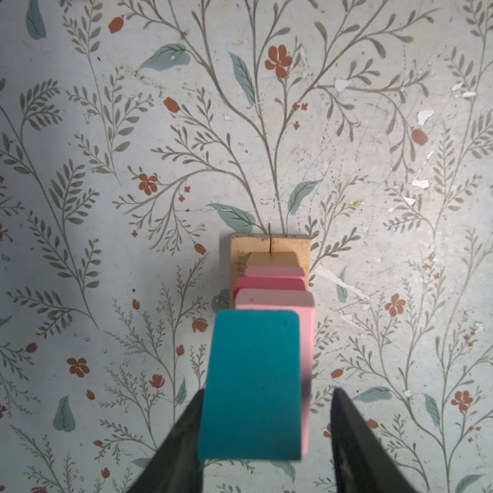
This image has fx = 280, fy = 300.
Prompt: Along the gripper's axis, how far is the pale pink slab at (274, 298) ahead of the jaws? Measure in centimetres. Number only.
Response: 2.3

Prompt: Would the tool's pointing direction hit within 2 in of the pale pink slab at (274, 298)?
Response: yes

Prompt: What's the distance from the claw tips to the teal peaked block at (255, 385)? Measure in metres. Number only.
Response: 0.017

